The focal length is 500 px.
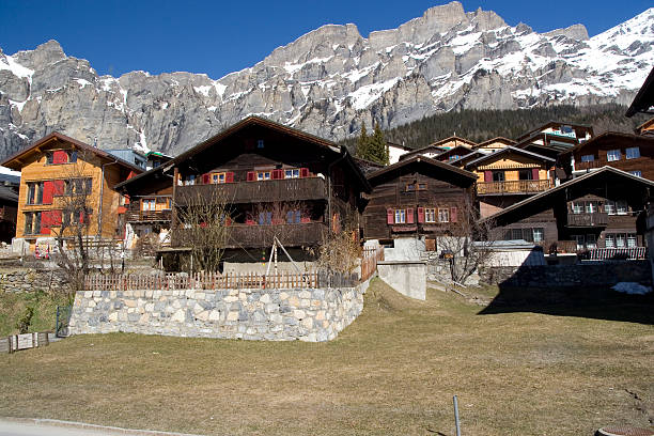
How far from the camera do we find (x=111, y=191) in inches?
1788

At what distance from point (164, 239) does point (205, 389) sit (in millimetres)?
26684

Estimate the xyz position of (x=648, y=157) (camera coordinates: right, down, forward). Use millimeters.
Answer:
(33390, -6278, 51969)

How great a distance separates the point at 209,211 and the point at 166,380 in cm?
1482

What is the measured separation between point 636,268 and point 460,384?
23.7 m

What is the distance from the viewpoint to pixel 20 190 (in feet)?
148

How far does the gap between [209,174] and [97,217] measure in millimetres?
15928

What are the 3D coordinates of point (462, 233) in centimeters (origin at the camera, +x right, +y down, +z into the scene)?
(995, 114, 3678)

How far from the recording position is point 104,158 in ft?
147

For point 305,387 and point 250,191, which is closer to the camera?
point 305,387

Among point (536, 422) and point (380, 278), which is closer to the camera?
point (536, 422)

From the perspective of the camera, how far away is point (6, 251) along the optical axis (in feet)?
118

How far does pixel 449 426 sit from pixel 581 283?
25784 mm

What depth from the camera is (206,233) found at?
83.3 ft

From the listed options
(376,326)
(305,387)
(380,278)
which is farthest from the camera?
(380,278)

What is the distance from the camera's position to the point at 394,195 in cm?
4534

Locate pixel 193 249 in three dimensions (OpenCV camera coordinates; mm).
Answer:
(-6543, 1550, 24578)

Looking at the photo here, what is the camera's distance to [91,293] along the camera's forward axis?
21016 millimetres

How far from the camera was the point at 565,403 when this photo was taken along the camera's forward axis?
374 inches

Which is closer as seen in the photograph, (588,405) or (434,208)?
(588,405)

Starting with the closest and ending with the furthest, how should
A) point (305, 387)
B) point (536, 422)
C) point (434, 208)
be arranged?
point (536, 422), point (305, 387), point (434, 208)

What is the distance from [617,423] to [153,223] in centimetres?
3992

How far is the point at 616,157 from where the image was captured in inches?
2130
